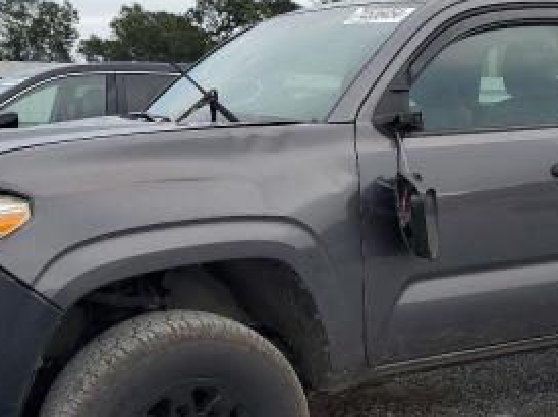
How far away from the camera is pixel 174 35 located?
63849 mm

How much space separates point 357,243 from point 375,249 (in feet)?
0.25

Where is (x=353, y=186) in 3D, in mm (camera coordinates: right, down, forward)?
(243, -72, 3329)

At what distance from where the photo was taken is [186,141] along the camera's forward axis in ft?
10.3

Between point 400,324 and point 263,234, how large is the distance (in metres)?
0.64

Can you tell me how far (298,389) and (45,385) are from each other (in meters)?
0.77

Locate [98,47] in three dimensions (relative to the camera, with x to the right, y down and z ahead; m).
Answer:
(-13.36, -11.92, 79.00)

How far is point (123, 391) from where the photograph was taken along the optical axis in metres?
2.86

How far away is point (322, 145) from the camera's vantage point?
3.32 meters

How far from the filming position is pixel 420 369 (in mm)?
3567

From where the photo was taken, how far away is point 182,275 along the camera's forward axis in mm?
3317

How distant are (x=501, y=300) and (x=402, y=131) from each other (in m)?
0.73

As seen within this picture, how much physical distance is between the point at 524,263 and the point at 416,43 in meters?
0.88

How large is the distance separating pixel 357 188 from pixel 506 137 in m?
0.68

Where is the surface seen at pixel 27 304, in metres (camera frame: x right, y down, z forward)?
(-0.67, 0.26, 2.80)

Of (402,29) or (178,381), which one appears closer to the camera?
(178,381)

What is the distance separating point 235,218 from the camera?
309 cm

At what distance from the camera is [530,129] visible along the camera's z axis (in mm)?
3754

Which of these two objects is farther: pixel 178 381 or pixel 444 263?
pixel 444 263

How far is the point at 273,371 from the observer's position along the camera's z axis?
3.09 meters
